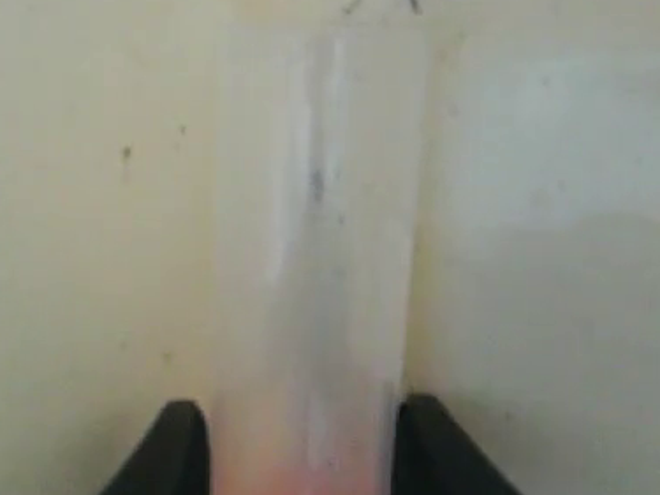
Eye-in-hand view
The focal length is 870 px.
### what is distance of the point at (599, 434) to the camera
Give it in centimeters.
11.5 cm

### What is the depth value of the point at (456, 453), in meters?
0.102 m

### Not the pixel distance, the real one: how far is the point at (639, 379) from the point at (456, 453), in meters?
0.027 m

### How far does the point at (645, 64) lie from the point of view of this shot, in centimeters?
10.1 cm

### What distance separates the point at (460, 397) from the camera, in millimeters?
120 mm

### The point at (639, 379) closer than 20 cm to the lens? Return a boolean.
true

